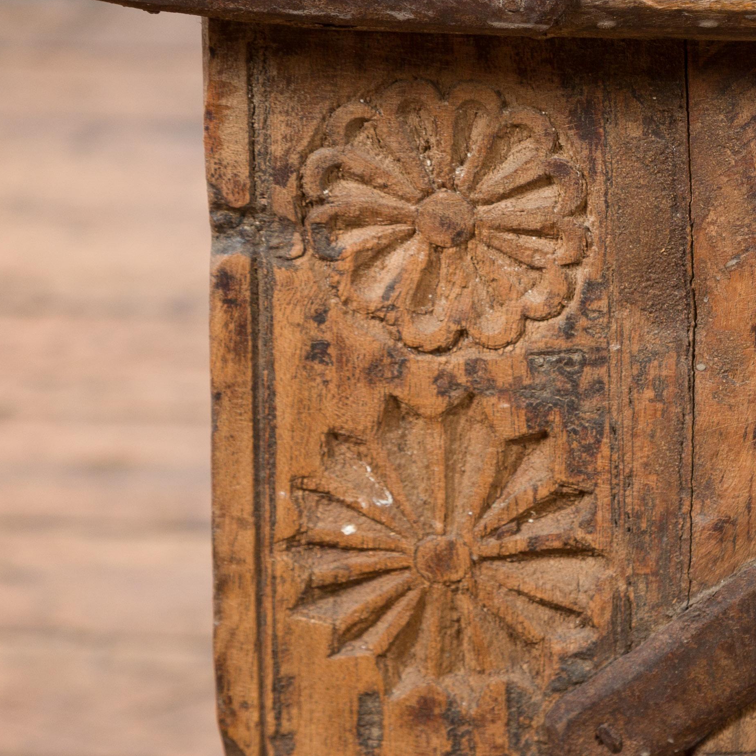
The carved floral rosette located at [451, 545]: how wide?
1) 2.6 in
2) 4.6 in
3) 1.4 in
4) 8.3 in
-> 1)
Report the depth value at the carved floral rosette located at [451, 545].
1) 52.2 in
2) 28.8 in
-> 2)
